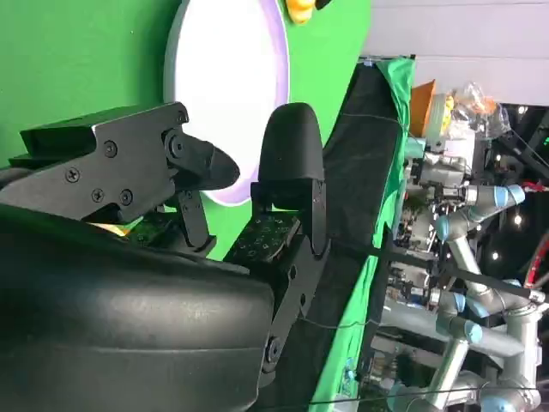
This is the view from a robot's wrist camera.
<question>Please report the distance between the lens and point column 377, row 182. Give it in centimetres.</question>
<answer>I'd estimate 102.9 cm.</answer>
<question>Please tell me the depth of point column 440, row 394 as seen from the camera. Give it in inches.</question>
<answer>Around 38.0 in.</answer>
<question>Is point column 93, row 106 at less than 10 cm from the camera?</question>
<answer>Nope.</answer>
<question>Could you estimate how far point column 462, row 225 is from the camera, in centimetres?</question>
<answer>I'd estimate 110.4 cm.</answer>
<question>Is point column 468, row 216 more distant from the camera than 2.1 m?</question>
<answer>Nope.</answer>
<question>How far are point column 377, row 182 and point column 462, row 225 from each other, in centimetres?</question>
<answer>Somewhere around 34.3 cm.</answer>
